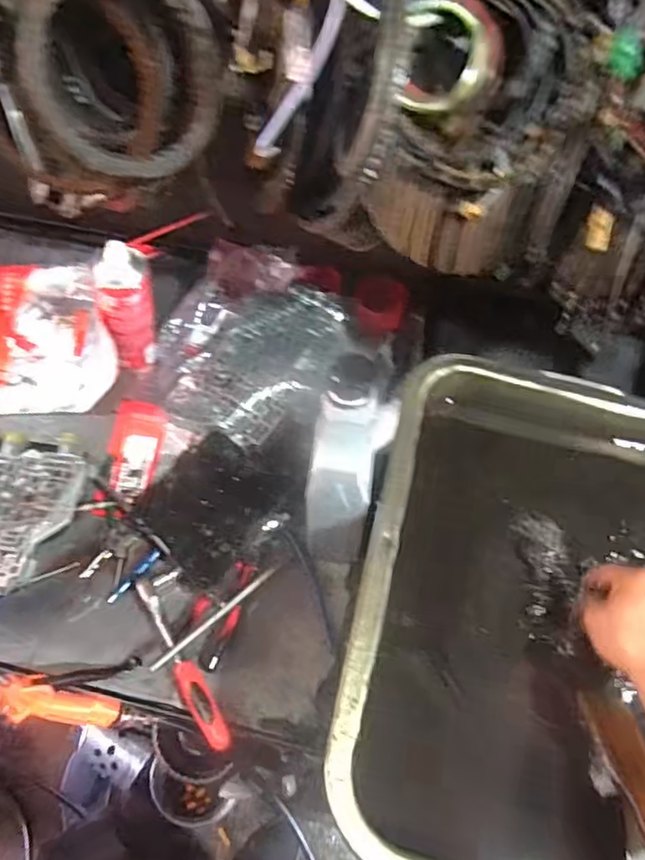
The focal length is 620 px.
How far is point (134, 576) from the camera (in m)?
0.683
